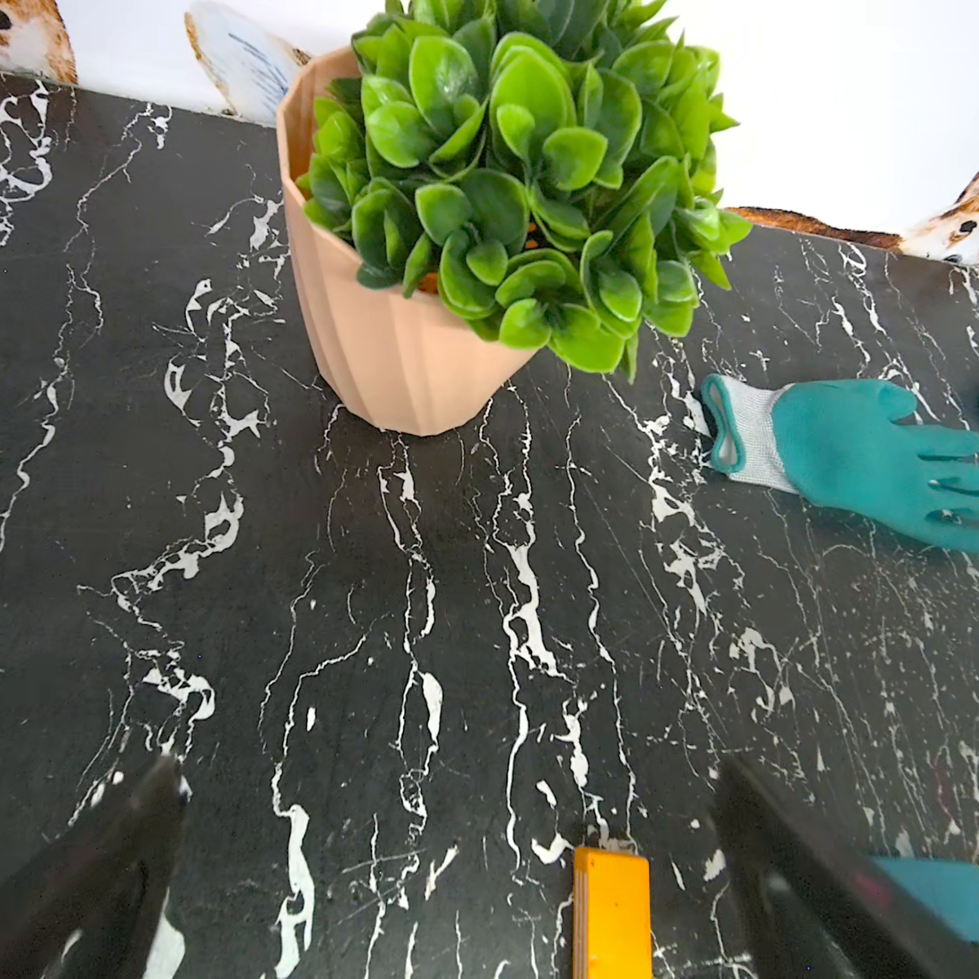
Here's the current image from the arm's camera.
### Would the gripper have to move left or right to meet the teal glove near (812, 440)? Answer in JSON.
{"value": "right"}

### How far must the arm move sideways so the gripper is aligned with the orange block near (612, 905) (centimeters)? Answer in JSON. Use signs: + is left.
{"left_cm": -6.4}

### Along the tool's pointing axis, how far past the tip is the orange block near (612, 905) (centimeters)? Answer in JSON.
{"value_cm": 6.4}

### how far should the hand go to the side and up or down to be in front of the potted plant near (498, 154)
Use centimeters. Answer in JSON. Positive means left and down.
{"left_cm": -1.2, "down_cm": -9.5}

